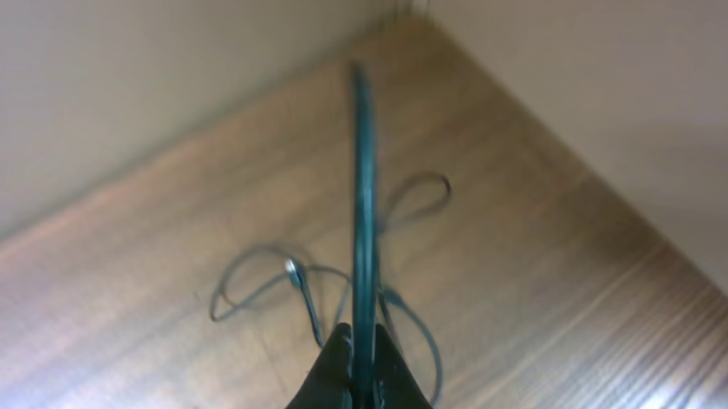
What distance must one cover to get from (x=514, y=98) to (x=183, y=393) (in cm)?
58.9

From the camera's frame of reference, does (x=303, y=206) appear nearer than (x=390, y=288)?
No

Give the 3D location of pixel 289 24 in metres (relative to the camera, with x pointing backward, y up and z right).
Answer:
(-0.535, 0.254, -0.105)

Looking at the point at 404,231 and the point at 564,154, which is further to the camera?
the point at 564,154

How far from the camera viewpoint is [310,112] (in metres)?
0.573

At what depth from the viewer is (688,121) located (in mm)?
381

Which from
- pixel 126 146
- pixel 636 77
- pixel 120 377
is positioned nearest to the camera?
pixel 636 77

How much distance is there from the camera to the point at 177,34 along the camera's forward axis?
0.446 metres

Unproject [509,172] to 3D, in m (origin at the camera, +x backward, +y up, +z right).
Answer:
(-0.527, 0.044, 0.201)

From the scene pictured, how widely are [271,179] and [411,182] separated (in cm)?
19.4

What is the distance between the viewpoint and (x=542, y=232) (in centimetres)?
49.4

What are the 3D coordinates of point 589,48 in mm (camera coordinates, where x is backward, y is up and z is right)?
(-433, 178, 258)

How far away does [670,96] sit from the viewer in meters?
0.382

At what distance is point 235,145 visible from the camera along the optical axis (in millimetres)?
554

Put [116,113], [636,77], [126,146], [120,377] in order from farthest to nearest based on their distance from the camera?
[126,146]
[116,113]
[120,377]
[636,77]

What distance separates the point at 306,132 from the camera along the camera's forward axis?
559mm

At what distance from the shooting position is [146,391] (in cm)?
43.4

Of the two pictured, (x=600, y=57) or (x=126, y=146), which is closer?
(x=600, y=57)

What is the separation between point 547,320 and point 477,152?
0.235 metres

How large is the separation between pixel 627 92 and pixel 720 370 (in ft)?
1.080

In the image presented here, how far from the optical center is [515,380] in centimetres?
43.0

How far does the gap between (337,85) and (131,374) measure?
47.1 centimetres

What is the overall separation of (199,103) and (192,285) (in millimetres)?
259
